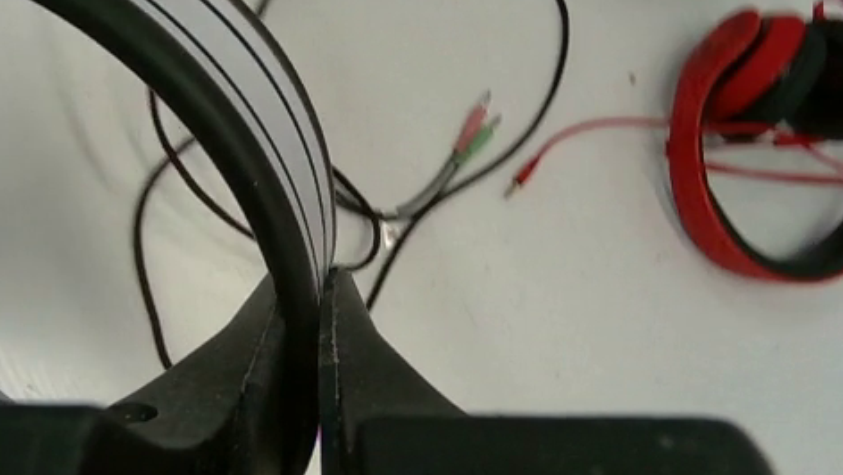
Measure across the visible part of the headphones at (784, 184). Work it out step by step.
True size ≈ 16.8 cm
Edge pixels: (779, 279), (793, 16)
Size in pixels = √((793 − 779)² + (279 − 16)²) = 263 px
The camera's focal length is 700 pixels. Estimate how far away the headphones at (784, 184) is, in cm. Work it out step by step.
Depth = focal length × true size / size in pixels = 700 × 16.8 / 263 = 44.7 cm
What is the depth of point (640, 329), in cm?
46.6
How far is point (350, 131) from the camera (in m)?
0.443
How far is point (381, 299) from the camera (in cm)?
43.0
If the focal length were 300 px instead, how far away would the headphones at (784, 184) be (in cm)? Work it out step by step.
Depth = focal length × true size / size in pixels = 300 × 16.8 / 263 = 19.2 cm
